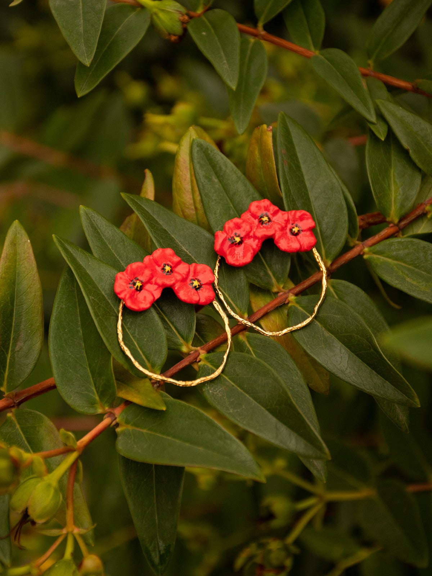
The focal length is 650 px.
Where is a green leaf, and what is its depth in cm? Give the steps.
Pixel: (232, 205)
Endpoints: (194, 140), (280, 289)
Apparent size = sqrt((280 - 194)^2 + (289 - 140)^2) = 172 px
Actual size ≈ 5.9 cm
Depth = focal length * actual size / apparent size = 650 * 5.9 / 172 = 22.3 cm
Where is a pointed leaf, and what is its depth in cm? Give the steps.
Pixel: (311, 187)
Endpoints: (281, 114), (338, 252)
Apparent size = sqrt((338 - 281)^2 + (252 - 114)^2) = 149 px
Actual size ≈ 5.2 cm
Depth = focal length * actual size / apparent size = 650 * 5.2 / 149 = 22.7 cm
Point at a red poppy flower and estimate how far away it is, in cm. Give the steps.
Pixel: (136, 287)
Endpoints: (126, 266), (147, 307)
Apparent size = sqrt((147 - 126)^2 + (307 - 266)^2) = 46 px
Actual size ≈ 1.4 cm
Depth = focal length * actual size / apparent size = 650 * 1.4 / 46 = 19.8 cm
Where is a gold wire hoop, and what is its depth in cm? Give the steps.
Pixel: (165, 377)
Endpoints: (120, 347), (227, 355)
Apparent size = sqrt((227 - 120)^2 + (355 - 347)^2) = 107 px
Actual size ≈ 3.3 cm
Depth = focal length * actual size / apparent size = 650 * 3.3 / 107 = 20.0 cm
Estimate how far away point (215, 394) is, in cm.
19.7
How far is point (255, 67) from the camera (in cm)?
24.8
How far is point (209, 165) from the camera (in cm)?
22.0
